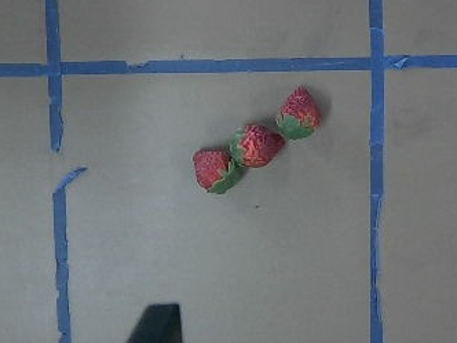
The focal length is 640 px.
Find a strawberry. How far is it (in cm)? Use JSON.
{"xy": [299, 117], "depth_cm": 46.8}
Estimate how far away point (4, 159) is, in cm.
48.5
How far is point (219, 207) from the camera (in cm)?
49.2
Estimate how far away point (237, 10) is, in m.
0.481
